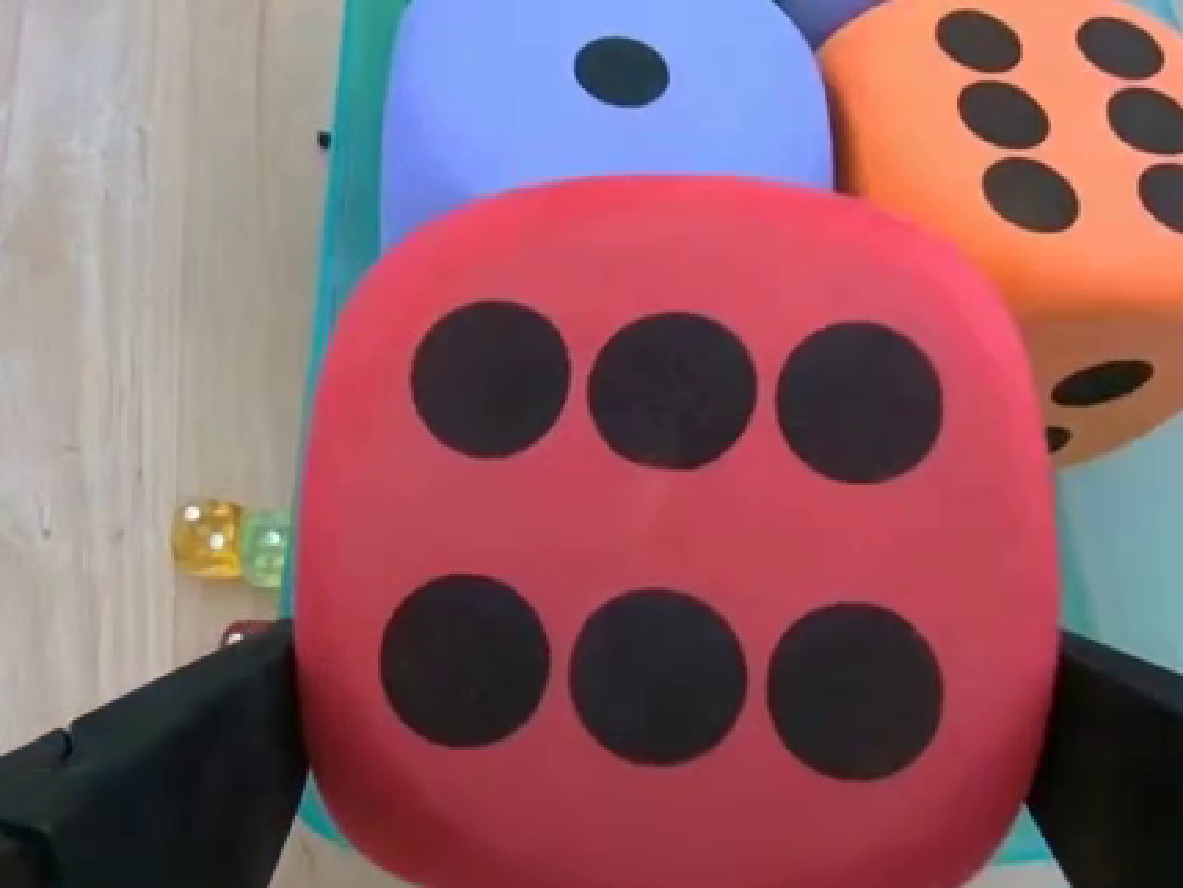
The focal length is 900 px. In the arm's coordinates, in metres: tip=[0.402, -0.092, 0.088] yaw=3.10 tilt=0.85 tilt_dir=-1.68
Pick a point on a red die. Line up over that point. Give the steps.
Red die: at (679, 539)
Going straight down, the gripper lands at: (648, 654)
Gap right in the image ≈ -0.001 m
Gap up in the image ≈ 0.003 m
Image right, in the arm's axes = (cos(yaw), sin(yaw)) = (cos(3.10), sin(3.10)) = (-0.999, 0.042)
Image up, in the arm's axes = (-sin(yaw), cos(yaw)) = (-0.042, -0.999)
Move = gap right × image right + gap up × image up = -0.001 × (-0.999, 0.042) + 0.003 × (-0.042, -0.999) = (0.001, -0.003) m
Target = tip + move = (0.402, -0.092) + (0.001, -0.003) = (0.403, -0.095) m
Length of the move = √(0.001² + (-0.003)²) = 0.003 m
Lined up already (within 0.02 m)? 0.003 < 0.02, so yes
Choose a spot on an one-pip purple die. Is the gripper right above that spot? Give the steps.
One-pip purple die: at (550, 92)
Going straight down, the gripper lands at: (648, 654)
Gap right in the image ≈ -0.014 m
Gap up in the image ≈ 0.095 m
Image right, in the arm's axes = (cos(yaw), sin(yaw)) = (cos(3.10), sin(3.10)) = (-0.999, 0.042)
Image up, in the arm's axes = (-sin(yaw), cos(yaw)) = (-0.042, -0.999)
Move = gap right × image right + gap up × image up = -0.014 × (-0.999, 0.042) + 0.095 × (-0.042, -0.999) = (0.010, -0.095) m
Target = tip + move = (0.402, -0.092) + (0.010, -0.095) = (0.412, -0.187) m
Length of the move = √(0.010² + (-0.095)²) = 0.096 m
Lined up (within 0.02 m)? 0.096 ≥ 0.02, so no
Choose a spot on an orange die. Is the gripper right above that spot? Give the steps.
Orange die: at (1046, 133)
Going straight down, the gripper lands at: (648, 654)
Gap right in the image ≈ 0.072 m
Gap up in the image ≈ 0.095 m
Image right, in the arm's axes = (cos(yaw), sin(yaw)) = (cos(3.10), sin(3.10)) = (-0.999, 0.042)
Image up, in the arm's axes = (-sin(yaw), cos(yaw)) = (-0.042, -0.999)
Move = gap right × image right + gap up × image up = 0.072 × (-0.999, 0.042) + 0.095 × (-0.042, -0.999) = (-0.076, -0.092) m
Target = tip + move = (0.402, -0.092) + (-0.076, -0.092) = (0.326, -0.184) m
Length of the move = √((-0.076)² + (-0.092)²) = 0.119 m
Lined up (within 0.02 m)? 0.119 ≥ 0.02, so no
